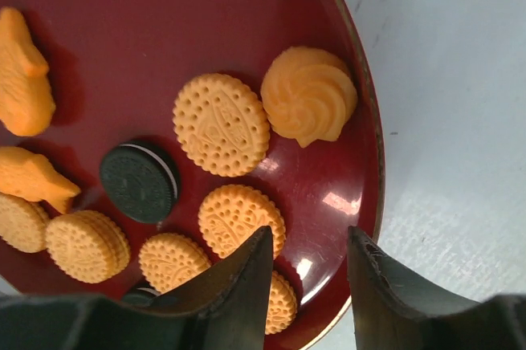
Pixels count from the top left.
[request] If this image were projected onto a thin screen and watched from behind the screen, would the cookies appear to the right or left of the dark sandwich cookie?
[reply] left
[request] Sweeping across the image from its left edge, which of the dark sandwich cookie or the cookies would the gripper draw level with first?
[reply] the dark sandwich cookie
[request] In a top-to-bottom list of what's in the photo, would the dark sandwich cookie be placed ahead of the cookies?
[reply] no
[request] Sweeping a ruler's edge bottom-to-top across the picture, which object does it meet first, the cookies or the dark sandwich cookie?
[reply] the dark sandwich cookie
